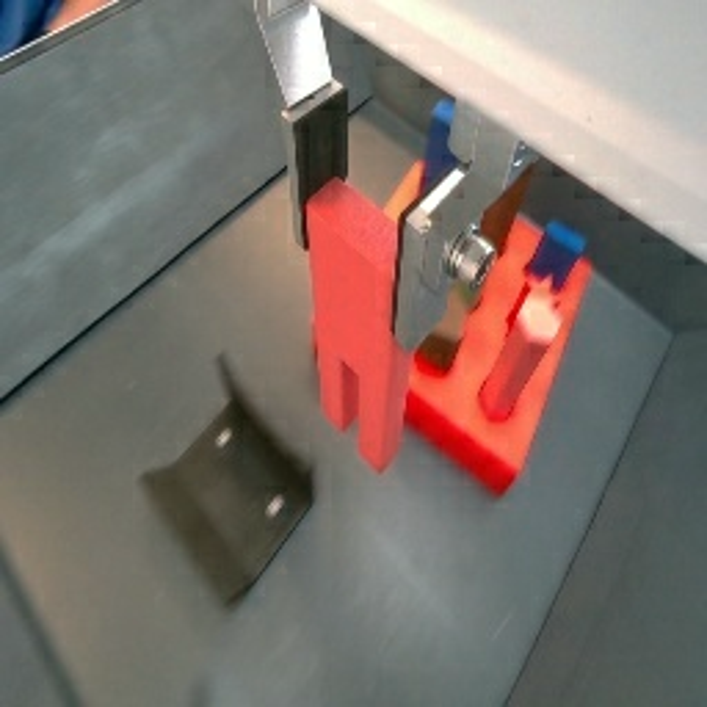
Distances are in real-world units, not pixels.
Please estimate how far pixel column 164, row 459 lies from pixel column 374, row 658. Answer: Roughly 245mm.
So how far away from us is pixel column 208, row 517 in this picture? Answer: Roughly 402mm.
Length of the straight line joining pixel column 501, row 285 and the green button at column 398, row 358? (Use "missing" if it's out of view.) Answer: missing
Find out if the fixture at column 238, row 492 is farther than 1000mm from the camera
(Use "missing" if it's out of view.) Answer: no
